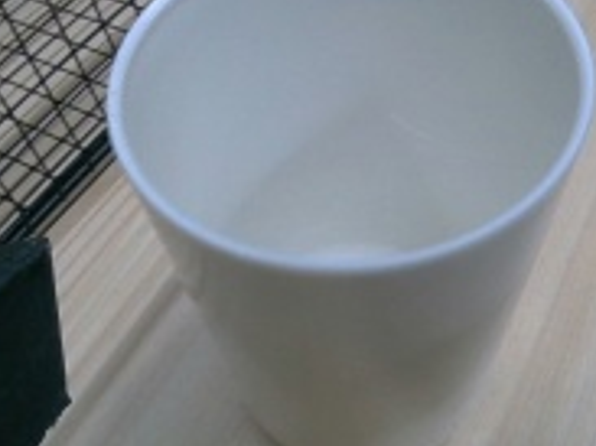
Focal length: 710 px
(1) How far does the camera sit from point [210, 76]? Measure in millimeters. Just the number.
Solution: 133
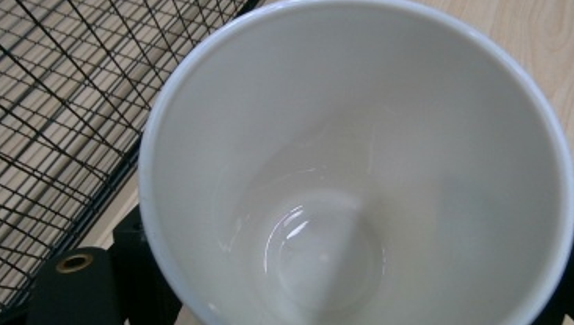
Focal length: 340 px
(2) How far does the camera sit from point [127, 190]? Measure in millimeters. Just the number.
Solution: 169
